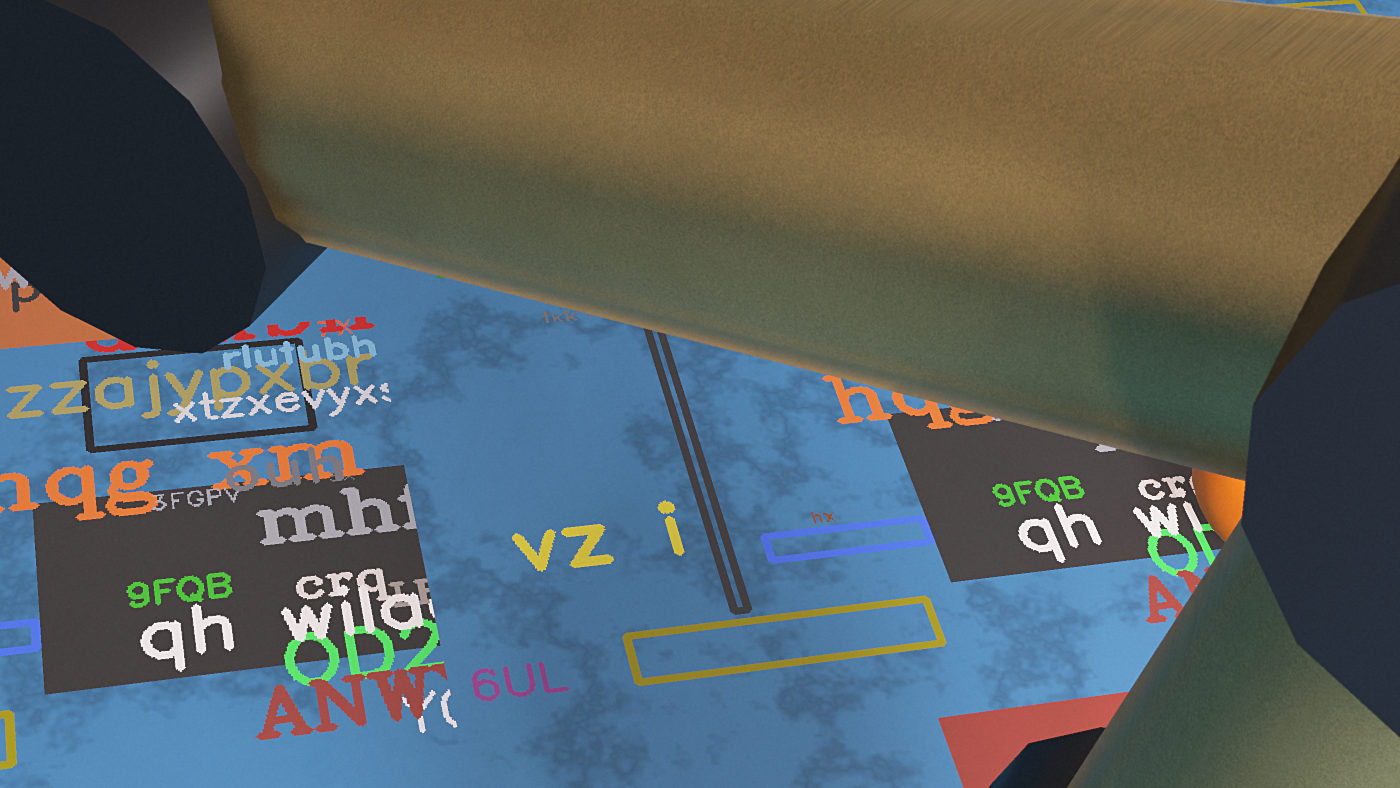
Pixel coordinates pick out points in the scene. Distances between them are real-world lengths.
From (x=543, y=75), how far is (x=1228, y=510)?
1.369ft

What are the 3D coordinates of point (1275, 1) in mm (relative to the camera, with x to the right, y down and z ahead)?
(256, -175, 1048)

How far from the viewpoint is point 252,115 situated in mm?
502

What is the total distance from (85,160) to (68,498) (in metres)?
0.274

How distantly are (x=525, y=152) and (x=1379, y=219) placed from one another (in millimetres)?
183

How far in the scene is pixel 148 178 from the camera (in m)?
0.524

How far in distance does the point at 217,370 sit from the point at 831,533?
223mm

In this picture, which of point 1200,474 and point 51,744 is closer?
point 51,744

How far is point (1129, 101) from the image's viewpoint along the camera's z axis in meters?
0.360

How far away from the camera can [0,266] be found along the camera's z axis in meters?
0.849

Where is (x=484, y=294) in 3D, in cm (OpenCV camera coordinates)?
(-7.9, -3.7, 86.7)

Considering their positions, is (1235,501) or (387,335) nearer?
(1235,501)

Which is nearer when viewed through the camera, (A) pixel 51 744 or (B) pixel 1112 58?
(B) pixel 1112 58

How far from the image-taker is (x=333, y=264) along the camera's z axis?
0.869 metres

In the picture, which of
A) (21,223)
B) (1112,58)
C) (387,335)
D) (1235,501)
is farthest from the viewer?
(387,335)

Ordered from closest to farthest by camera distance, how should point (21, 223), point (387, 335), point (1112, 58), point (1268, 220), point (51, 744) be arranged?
point (1268, 220) < point (1112, 58) < point (21, 223) < point (51, 744) < point (387, 335)

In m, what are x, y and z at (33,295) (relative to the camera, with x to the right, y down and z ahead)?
(-0.238, -0.035, 0.841)

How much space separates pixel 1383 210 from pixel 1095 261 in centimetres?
5.7

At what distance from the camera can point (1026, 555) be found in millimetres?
809

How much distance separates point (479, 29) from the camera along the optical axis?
17.96 inches

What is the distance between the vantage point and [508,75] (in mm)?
447

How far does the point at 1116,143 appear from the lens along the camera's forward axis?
35.7 cm

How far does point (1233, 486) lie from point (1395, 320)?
0.504 m
